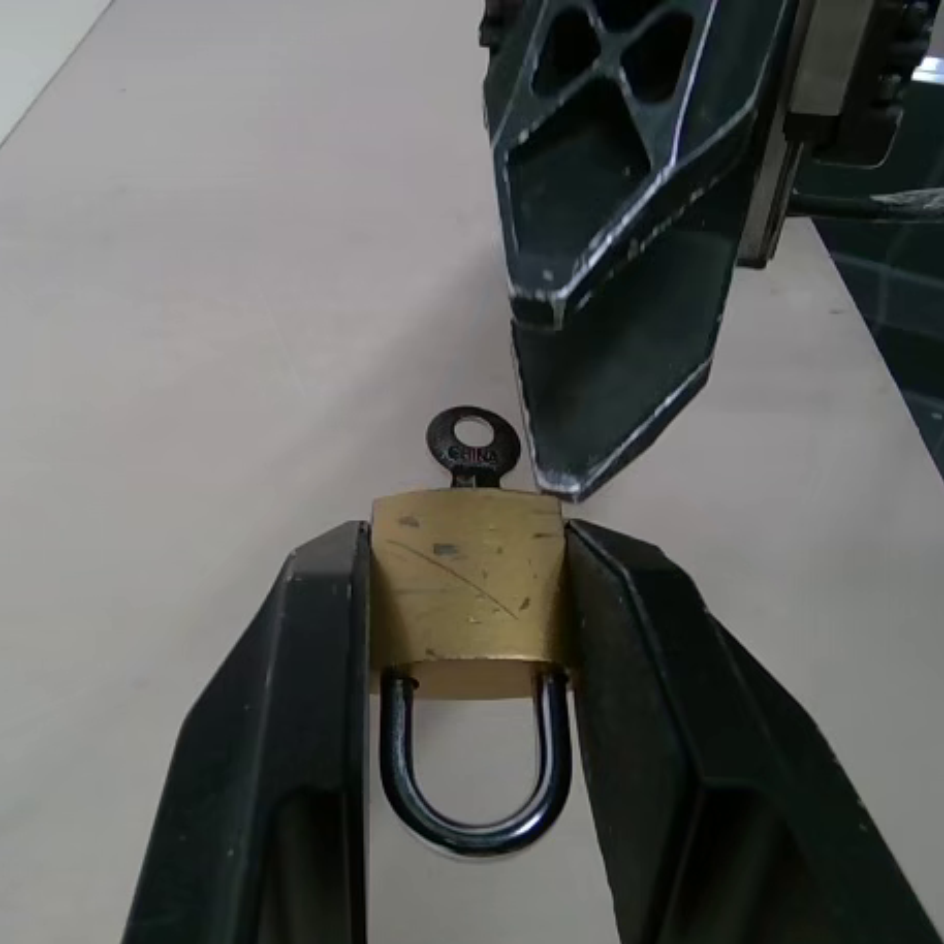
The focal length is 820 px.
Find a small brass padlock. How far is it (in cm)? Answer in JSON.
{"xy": [469, 604], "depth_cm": 9.1}
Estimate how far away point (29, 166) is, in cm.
38.3
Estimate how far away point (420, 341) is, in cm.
30.5
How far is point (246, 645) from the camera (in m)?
0.08
